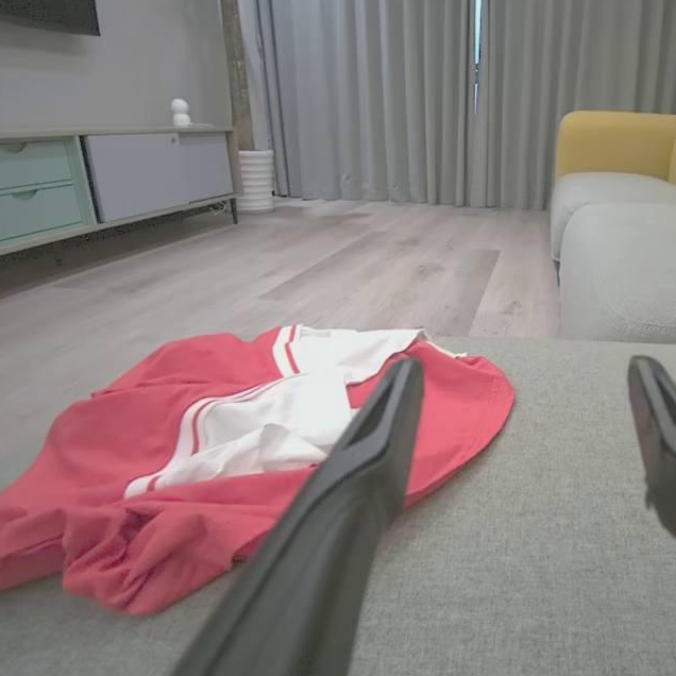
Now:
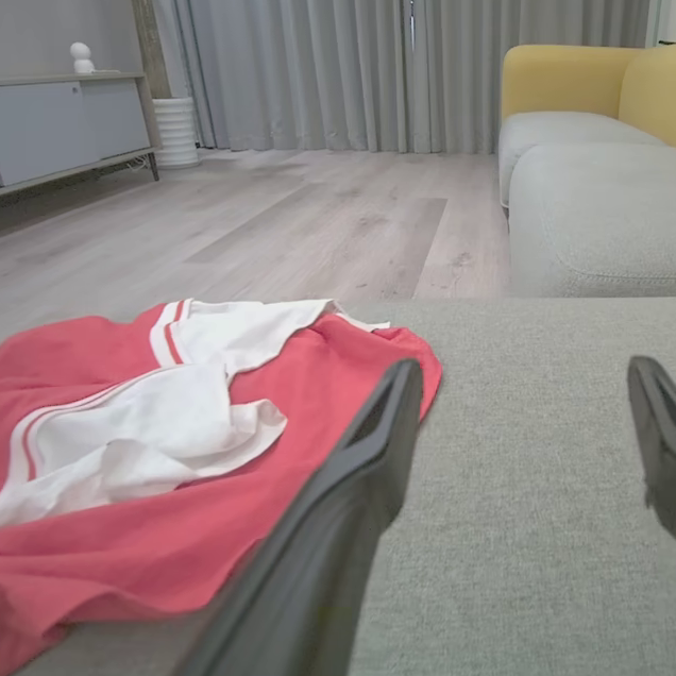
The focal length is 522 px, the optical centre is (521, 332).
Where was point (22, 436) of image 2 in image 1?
[193, 418]
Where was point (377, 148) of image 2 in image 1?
[436, 201]
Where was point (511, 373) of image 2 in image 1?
[574, 399]
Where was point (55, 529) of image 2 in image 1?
[224, 488]
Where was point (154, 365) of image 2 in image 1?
[278, 374]
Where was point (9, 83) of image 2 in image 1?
[118, 132]
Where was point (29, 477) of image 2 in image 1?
[194, 450]
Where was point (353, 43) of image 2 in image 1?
[420, 105]
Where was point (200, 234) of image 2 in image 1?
[273, 273]
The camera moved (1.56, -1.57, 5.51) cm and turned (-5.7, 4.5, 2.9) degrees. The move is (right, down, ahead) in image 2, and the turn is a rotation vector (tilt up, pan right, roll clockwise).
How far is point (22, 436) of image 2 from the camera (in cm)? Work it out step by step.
In image 1: (193, 418)
Lens distortion: too large to triangulate
Depth by eye ≈ 21.8 cm
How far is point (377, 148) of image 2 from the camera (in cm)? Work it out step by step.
In image 1: (436, 201)
Lens distortion: small
With the camera's turn undone = (436, 201) rotated by (5.7, -4.5, -2.9) degrees = (382, 147)
Shift in x = 382 - 377 = 5 px, too small to triangulate
Depth by eye ≈ 352.9 cm
